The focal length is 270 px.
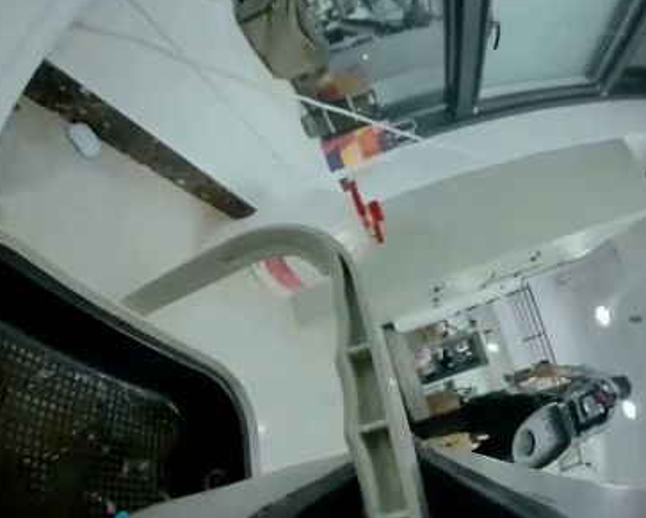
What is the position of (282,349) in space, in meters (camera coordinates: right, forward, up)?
(-0.161, 0.975, -0.330)

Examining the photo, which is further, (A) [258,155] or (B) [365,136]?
(B) [365,136]

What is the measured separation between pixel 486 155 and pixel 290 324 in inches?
44.55

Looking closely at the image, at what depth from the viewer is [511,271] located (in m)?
1.188

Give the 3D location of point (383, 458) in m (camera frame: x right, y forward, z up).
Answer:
(0.018, 0.074, -0.068)

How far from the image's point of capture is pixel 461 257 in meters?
0.985

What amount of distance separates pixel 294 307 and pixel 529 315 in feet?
13.957

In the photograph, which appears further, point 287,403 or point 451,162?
point 451,162

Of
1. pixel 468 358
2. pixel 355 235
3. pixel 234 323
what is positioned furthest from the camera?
pixel 468 358

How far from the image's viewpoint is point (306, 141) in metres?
0.908

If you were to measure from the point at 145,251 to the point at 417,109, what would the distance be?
122.5 centimetres

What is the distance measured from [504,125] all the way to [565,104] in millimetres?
379

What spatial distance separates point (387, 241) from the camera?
111.8 cm

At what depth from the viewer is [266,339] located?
917 mm

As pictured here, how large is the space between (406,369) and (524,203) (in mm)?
1467

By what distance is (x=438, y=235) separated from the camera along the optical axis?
1.043 meters

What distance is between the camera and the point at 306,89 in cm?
93.7

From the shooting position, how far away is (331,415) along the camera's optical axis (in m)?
1.075

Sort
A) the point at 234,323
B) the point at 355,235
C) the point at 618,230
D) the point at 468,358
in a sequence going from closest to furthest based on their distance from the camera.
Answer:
the point at 355,235
the point at 234,323
the point at 618,230
the point at 468,358

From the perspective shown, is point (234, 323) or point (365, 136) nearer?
point (234, 323)

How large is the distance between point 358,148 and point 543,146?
851mm

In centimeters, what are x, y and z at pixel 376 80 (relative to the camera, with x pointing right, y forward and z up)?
(21.7, 124.2, 88.3)

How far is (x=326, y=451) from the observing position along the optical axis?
2.993 ft
